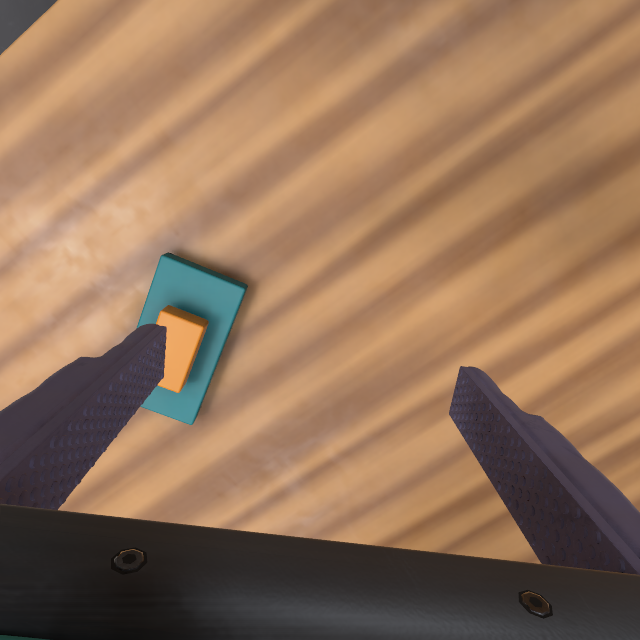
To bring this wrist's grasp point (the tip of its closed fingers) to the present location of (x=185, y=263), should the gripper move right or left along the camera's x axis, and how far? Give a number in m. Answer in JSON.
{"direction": "left", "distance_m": 0.101}

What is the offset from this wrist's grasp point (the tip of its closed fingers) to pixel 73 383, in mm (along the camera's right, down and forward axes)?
(-68, -4, -72)

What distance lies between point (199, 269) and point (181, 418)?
129mm

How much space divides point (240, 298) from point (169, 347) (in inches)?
2.59

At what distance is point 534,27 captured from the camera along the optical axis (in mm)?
337

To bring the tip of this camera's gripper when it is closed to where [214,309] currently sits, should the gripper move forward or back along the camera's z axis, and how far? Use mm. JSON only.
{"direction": "forward", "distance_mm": 164}

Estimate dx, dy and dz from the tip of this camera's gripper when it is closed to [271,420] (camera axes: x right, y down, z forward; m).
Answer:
(-0.040, 0.067, 0.211)

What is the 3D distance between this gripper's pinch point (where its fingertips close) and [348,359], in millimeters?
199

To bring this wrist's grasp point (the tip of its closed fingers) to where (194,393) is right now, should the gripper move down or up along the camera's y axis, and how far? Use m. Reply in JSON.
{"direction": "down", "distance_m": 0.039}

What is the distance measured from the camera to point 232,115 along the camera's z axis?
13.77 inches

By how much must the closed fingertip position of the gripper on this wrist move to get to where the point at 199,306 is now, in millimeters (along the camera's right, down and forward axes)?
(-92, -33, 163)

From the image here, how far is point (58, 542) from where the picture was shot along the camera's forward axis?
0.217 ft

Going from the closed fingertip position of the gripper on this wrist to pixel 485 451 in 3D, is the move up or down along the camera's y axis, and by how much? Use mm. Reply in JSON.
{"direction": "down", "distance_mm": 25}

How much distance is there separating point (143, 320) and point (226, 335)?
67 mm

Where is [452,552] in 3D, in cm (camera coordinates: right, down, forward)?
(13.0, 22.9, 45.9)

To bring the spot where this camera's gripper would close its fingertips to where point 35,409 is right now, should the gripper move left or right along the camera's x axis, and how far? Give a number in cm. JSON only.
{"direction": "left", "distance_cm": 6.9}

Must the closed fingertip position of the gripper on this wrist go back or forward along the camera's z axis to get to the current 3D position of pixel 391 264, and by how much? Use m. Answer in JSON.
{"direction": "forward", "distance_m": 0.175}

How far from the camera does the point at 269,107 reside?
34.9 cm

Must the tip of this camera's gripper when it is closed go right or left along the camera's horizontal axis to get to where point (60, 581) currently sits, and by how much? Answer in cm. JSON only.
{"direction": "left", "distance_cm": 3.0}

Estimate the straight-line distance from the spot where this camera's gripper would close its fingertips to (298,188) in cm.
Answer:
20.2
